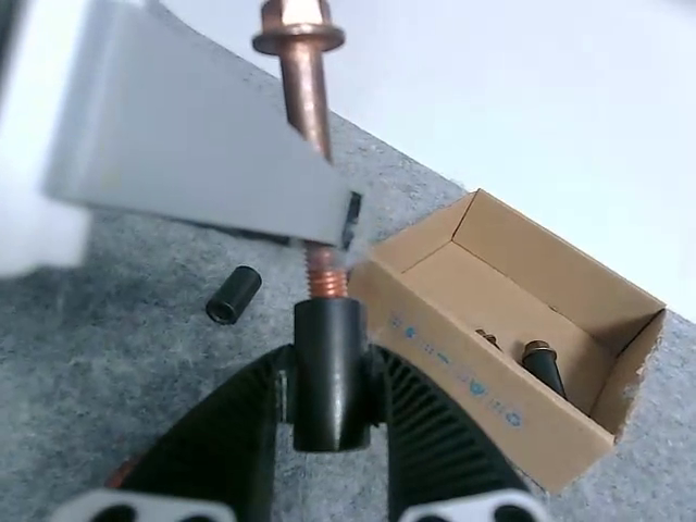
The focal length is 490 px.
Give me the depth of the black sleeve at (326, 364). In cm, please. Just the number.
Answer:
11.4
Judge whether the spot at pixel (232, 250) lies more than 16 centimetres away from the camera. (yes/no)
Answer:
Yes.
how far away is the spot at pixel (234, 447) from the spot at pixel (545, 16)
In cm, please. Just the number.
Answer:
42.0
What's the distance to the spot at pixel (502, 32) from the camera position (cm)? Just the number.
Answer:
41.5
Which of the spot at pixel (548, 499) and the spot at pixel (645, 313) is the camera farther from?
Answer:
spot at pixel (645, 313)
